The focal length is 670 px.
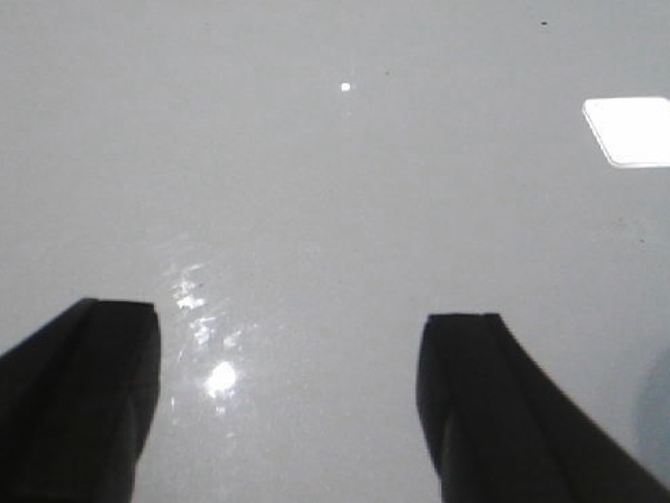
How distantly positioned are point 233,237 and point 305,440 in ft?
0.465

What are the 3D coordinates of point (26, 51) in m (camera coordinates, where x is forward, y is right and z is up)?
(0.549, -0.263, 0.170)

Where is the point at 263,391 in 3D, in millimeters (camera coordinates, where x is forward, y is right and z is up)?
(362, -38, -74)

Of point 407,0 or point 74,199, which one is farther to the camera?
point 407,0

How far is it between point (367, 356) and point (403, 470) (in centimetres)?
6.4

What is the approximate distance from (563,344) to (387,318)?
0.322 ft

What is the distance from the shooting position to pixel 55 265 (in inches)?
16.07

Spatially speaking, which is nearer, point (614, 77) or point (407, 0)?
point (614, 77)

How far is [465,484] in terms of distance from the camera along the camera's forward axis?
0.087 metres

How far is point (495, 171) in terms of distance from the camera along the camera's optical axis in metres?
0.477

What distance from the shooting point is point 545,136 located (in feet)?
1.651

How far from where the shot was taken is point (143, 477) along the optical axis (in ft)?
1.081

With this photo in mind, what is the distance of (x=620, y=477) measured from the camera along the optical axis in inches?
3.13

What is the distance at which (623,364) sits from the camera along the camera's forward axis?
38.2 cm

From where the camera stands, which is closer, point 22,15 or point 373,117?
point 373,117

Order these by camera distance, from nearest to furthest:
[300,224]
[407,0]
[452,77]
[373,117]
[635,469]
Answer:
[635,469] → [300,224] → [373,117] → [452,77] → [407,0]

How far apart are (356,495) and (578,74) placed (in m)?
0.393

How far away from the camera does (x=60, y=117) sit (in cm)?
49.7

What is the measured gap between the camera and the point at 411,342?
1.262 ft

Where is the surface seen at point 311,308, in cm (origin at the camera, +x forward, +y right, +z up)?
(39.6, -1.4, -3.4)

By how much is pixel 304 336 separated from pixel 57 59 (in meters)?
0.340

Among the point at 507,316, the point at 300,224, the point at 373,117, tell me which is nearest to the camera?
the point at 507,316

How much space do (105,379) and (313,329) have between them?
296 millimetres
